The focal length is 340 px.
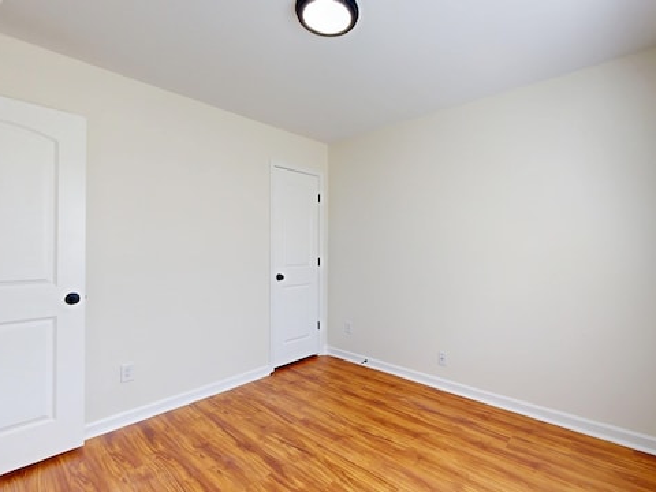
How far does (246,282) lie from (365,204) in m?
1.42

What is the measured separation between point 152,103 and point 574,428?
3.78m

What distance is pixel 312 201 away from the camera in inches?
150

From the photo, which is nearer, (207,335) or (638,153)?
(638,153)

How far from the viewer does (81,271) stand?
7.30ft

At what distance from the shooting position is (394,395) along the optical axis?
2802 millimetres

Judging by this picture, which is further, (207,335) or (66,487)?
(207,335)

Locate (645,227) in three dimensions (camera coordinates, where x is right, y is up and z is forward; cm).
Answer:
(193, 11, 191)

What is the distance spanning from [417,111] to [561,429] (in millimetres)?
2665

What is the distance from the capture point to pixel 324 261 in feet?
12.9

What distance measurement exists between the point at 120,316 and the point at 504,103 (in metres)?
3.22

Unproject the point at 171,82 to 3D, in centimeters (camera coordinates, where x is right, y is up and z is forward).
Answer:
(-112, 119, 256)

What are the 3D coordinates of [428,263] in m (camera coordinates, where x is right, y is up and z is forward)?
(0.93, -0.16, 3.02)

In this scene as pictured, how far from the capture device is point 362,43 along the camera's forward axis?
1962 millimetres

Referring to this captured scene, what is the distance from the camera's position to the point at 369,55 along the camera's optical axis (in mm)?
2089

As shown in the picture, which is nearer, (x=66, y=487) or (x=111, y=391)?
(x=66, y=487)

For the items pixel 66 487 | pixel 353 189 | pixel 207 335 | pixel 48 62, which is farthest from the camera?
pixel 353 189

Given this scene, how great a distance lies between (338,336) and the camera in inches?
151

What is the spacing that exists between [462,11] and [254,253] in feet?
8.06

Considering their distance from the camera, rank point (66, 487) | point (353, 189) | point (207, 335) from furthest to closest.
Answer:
1. point (353, 189)
2. point (207, 335)
3. point (66, 487)

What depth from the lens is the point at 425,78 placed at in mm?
2355

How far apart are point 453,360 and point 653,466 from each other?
133 cm

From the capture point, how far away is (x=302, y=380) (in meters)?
3.17
